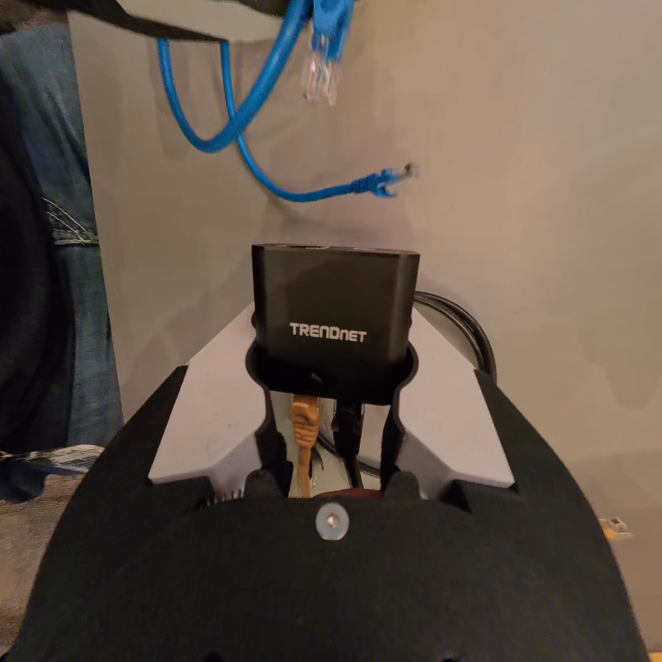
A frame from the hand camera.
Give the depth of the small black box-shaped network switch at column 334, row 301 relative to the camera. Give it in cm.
8.6 cm

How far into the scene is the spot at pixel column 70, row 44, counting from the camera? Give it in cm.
26.1 cm

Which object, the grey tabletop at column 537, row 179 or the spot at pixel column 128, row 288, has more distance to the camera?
The spot at pixel column 128, row 288

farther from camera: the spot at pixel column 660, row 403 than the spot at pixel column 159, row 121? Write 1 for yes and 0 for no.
0

